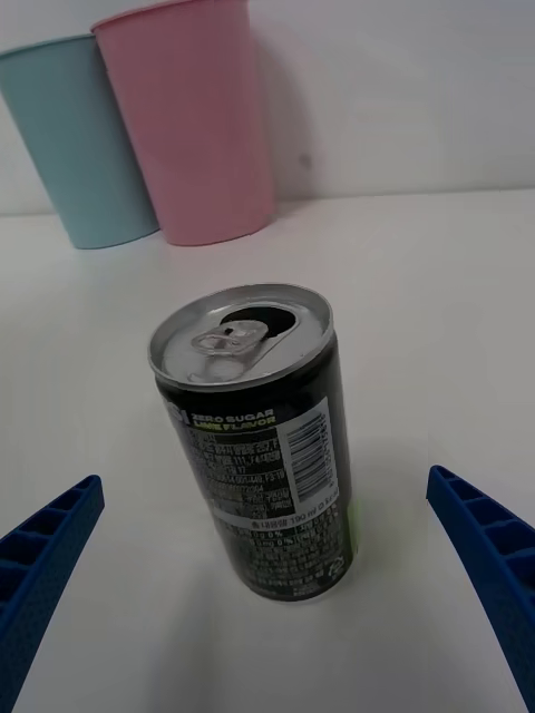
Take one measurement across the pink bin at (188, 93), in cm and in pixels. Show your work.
True span ≈ 14.0 cm
Opposite edges: (131, 137), (258, 105)
Span in pixels = sqrt((258 - 131)^2 + (137 - 105)^2) = 131 px
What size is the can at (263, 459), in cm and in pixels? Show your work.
True span ≈ 11.1 cm
Opposite edges: (231, 289), (291, 601)
Span in pixels = sqrt((291 - 231)^2 + (601 - 289)^2) = 318 px
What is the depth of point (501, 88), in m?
0.43
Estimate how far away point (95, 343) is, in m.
0.35
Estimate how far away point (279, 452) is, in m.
0.11
